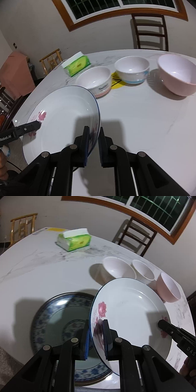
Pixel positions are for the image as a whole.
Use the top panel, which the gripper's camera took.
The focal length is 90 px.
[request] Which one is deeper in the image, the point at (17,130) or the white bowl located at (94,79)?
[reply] the white bowl located at (94,79)
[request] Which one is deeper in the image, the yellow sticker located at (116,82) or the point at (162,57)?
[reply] the yellow sticker located at (116,82)
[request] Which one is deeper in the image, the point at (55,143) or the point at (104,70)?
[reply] the point at (104,70)
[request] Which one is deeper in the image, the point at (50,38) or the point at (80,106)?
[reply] the point at (50,38)
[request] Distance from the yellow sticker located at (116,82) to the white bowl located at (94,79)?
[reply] 7.7 centimeters
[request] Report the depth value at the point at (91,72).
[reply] 31.6 centimeters
